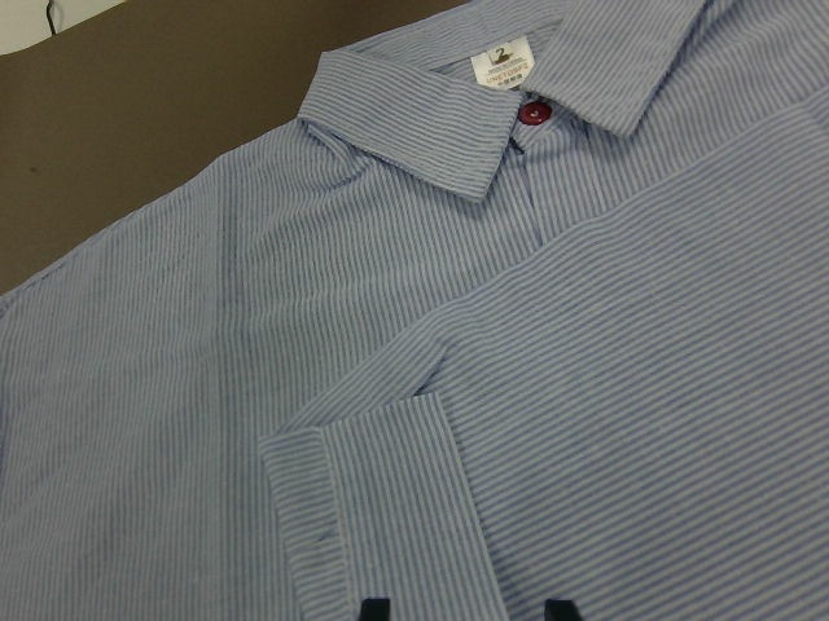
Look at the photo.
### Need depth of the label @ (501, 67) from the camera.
Roughly 263 millimeters

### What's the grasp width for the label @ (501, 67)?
Roughly 25 millimeters

